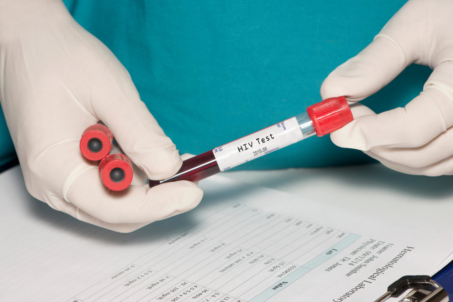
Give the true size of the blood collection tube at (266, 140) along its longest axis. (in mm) Approximately 106 mm.
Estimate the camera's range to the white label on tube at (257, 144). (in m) 0.257 m, roughly.
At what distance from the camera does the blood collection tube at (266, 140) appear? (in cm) The depth is 25.7 cm.
